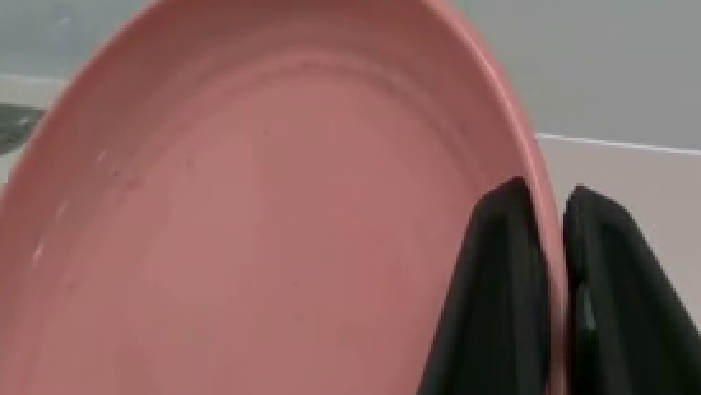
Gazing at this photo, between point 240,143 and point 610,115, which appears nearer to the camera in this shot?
point 240,143

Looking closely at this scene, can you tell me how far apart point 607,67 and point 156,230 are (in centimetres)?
62.1

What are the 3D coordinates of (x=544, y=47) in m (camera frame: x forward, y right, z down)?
(0.770, 0.181, -0.140)

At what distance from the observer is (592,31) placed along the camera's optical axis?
72.7 centimetres

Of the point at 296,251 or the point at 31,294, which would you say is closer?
the point at 296,251

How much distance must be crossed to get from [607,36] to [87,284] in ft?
2.02

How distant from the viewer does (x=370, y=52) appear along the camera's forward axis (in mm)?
160

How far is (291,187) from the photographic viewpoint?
170 millimetres

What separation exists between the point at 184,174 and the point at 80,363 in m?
0.05

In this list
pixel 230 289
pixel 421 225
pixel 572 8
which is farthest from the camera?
pixel 572 8

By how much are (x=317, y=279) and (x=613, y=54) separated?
629 millimetres

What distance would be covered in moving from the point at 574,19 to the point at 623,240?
67.2 cm

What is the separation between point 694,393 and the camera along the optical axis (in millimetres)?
79

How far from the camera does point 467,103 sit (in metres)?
0.14

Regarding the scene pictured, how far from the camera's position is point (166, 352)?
18.3 cm

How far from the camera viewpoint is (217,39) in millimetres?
183

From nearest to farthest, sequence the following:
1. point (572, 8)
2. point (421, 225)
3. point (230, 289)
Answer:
point (421, 225), point (230, 289), point (572, 8)

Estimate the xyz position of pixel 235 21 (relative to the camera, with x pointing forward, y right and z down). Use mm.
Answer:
(178, -23, -36)

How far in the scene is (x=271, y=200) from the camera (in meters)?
0.17

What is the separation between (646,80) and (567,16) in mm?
91

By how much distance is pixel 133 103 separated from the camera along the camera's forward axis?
19.5cm

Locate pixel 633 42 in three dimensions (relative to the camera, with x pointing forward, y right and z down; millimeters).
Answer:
(704, 245, -135)

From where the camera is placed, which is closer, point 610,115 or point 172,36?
point 172,36
